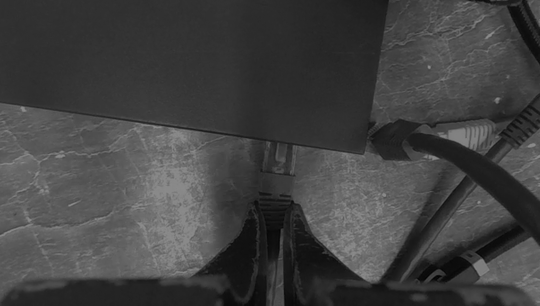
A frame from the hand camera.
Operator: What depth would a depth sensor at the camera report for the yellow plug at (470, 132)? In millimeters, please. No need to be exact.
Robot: 143
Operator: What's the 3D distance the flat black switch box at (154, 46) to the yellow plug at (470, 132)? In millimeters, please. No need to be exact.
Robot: 120
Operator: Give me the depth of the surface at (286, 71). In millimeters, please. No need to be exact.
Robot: 121
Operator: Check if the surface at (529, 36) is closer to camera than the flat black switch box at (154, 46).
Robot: no
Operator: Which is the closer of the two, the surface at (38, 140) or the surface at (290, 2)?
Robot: surface at (290, 2)
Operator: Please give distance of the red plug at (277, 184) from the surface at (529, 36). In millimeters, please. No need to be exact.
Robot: 118
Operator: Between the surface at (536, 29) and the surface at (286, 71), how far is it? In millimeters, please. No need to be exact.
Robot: 106
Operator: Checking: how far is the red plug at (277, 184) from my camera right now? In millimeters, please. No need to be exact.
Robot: 130
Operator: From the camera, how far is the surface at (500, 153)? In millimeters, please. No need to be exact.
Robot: 138
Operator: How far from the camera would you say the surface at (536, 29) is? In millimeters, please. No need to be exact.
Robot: 144
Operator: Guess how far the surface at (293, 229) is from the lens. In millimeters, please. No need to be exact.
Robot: 112
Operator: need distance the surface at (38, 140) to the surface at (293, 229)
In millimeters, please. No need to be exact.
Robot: 107
